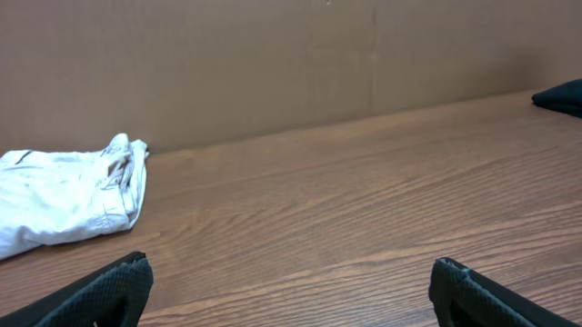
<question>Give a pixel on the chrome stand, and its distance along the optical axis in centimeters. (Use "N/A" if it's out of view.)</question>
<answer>N/A</answer>
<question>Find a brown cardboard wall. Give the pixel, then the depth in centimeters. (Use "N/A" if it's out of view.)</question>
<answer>(274,64), 58.6 centimetres</answer>
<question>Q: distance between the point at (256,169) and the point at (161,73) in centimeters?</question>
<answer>approximately 26.1 centimetres</answer>
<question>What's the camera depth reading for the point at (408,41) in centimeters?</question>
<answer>approximately 62.6 centimetres</answer>
